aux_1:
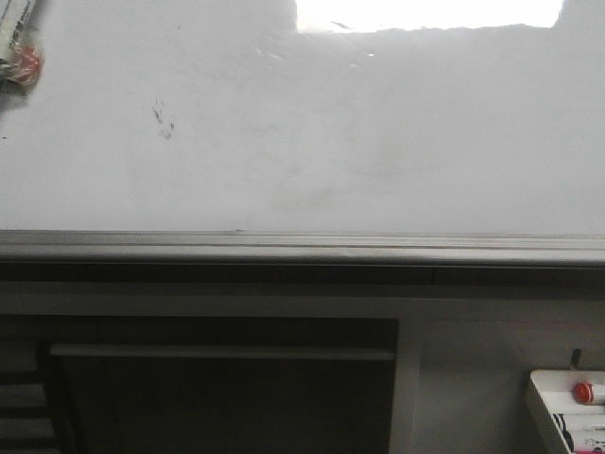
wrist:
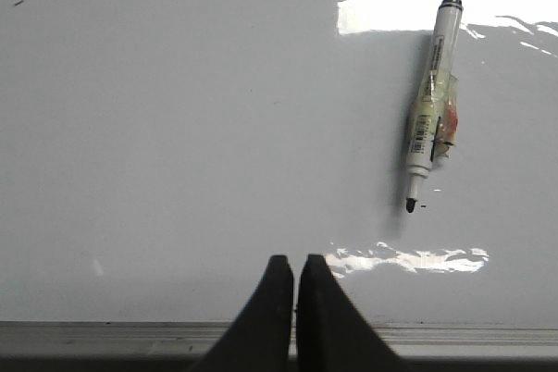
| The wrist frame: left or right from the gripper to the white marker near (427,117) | right |
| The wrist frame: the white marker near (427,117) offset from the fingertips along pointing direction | 16 centimetres |
